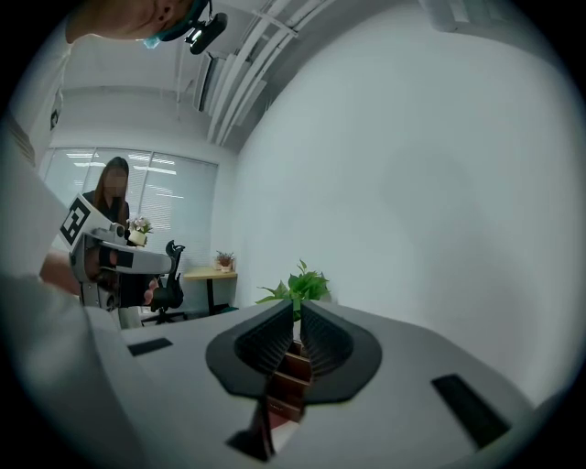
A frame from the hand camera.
The range from the camera to the spot at pixel <396, 227> is 0.35 m.
Looking at the spot at pixel <187, 247> and the spot at pixel <359, 278>, the camera sits closer to the spot at pixel <359, 278>.
The distance from the camera to the spot at pixel <169, 257> is 1.22 m.
In this photo, of the spot at pixel <411, 224> and the spot at pixel <189, 127>, the one closer to the camera is the spot at pixel <411, 224>.
Looking through the camera, the spot at pixel <206, 143> is about 1.78 m away.
